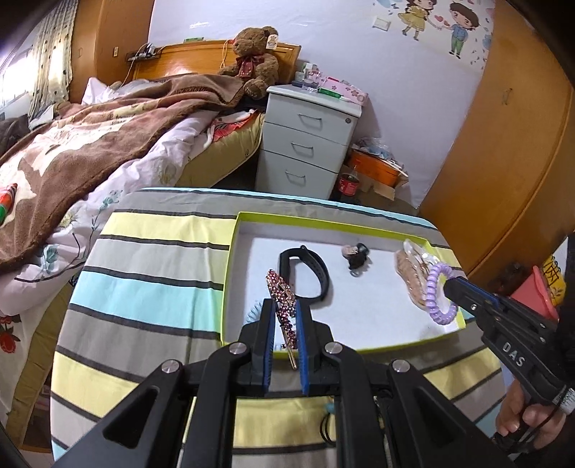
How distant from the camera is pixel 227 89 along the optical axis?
2.708ft

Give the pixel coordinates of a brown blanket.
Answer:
(89, 144)

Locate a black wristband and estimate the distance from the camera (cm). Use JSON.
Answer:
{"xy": [312, 266], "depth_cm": 24.3}

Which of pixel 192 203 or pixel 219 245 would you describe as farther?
pixel 192 203

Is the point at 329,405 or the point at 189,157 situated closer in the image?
the point at 329,405

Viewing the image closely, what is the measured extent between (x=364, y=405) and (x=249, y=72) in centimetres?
118.9

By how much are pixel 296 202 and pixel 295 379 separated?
0.809 ft

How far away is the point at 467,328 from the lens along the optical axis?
231mm

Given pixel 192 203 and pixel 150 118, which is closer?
pixel 192 203

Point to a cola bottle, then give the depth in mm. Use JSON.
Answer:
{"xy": [348, 183], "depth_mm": 1053}

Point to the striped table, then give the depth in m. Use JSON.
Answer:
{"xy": [151, 259], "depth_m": 0.215}

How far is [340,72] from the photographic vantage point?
95.4cm

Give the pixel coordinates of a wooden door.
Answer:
(510, 144)

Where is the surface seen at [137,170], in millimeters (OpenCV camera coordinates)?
(-338, -178, 407)

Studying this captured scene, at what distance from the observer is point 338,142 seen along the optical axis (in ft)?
2.77

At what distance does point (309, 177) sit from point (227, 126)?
44.5 cm

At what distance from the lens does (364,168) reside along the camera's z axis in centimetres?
109.0

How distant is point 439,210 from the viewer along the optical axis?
39.42 inches

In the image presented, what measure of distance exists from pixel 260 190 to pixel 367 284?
3.207ft

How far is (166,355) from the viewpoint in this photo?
0.15 m

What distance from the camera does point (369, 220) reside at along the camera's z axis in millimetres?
344

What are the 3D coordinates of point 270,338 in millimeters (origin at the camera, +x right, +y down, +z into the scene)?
(-6, 38, 88)

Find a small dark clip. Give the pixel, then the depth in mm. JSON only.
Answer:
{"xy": [356, 256], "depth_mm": 257}
